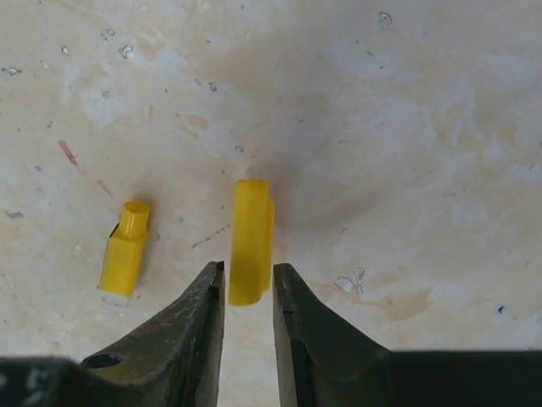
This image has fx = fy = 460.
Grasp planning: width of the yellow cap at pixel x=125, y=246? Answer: Best guess: 1.2 cm.
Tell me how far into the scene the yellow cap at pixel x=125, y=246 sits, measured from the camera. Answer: The camera is 15.9 cm from the yellow cap at pixel x=125, y=246.
